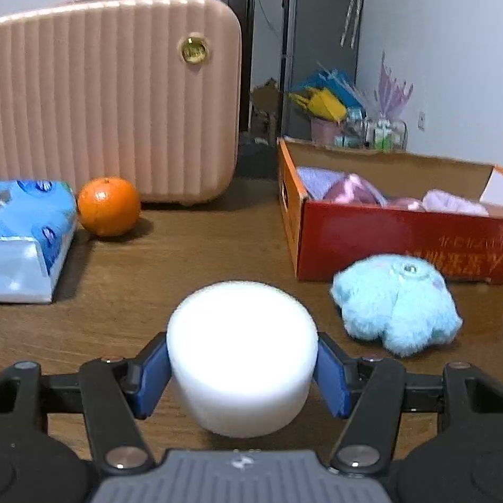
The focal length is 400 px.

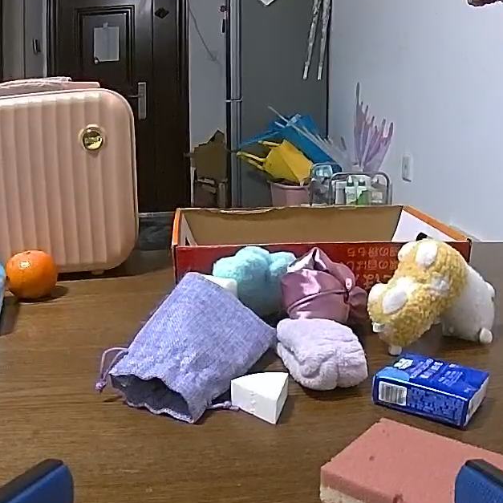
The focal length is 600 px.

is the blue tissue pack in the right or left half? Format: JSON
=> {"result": "right"}
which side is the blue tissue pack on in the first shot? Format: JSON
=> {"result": "left"}
